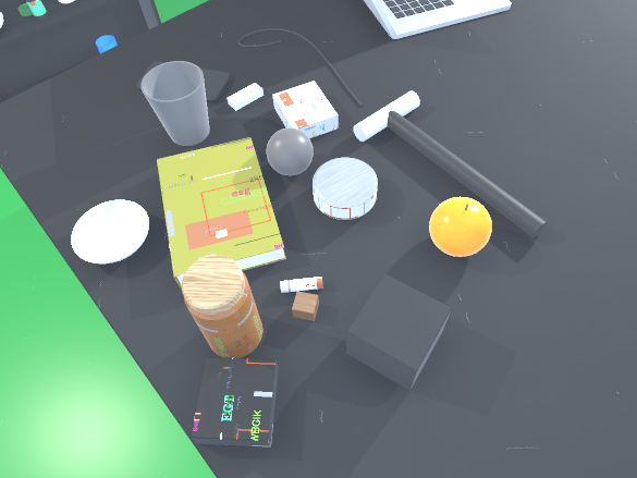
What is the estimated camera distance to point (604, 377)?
52.6 cm

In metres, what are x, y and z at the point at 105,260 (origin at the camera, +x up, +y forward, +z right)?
(-0.027, 0.622, -0.267)

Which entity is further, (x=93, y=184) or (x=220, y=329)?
(x=93, y=184)

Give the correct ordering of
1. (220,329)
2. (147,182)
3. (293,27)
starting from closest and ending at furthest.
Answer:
(220,329)
(147,182)
(293,27)

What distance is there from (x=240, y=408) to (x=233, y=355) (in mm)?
63

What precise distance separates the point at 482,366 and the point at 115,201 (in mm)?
498

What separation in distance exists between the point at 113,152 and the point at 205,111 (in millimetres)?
155

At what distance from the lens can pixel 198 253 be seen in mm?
603

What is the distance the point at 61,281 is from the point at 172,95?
113.0 centimetres

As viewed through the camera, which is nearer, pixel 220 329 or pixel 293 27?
pixel 220 329

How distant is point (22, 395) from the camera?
1.406 meters

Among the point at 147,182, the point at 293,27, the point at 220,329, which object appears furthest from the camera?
the point at 293,27

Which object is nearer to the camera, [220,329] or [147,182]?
[220,329]

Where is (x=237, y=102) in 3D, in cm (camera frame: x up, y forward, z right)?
(21.1, 77.3, -12.5)

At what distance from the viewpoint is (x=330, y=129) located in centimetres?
74.3

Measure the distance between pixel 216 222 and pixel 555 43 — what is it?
0.647 meters

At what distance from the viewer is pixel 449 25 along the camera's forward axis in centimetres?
88.2

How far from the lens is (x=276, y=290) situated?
0.601 metres

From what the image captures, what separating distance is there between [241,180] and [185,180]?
0.076 metres

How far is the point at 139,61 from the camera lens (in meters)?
0.863

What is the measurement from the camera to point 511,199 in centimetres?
63.0

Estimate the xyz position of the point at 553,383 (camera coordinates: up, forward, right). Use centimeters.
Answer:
(-15.2, 52.5, 24.7)

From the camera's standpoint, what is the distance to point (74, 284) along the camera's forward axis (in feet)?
5.264
